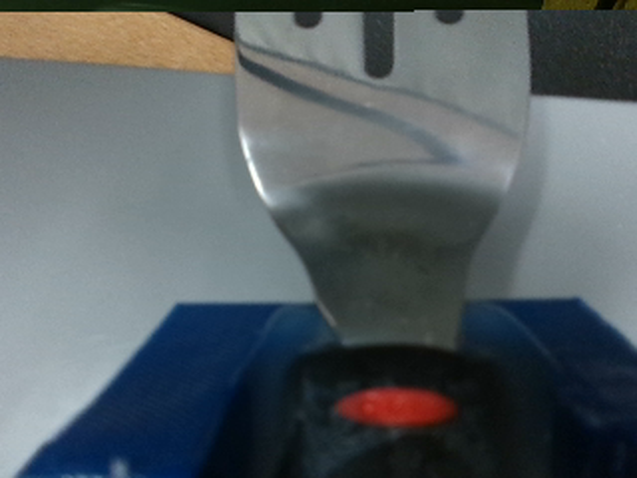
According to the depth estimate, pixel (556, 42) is 29.6 cm from the camera.
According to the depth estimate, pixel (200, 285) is 10.7 cm from the camera.
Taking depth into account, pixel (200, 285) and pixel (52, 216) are 3.1 cm apart.
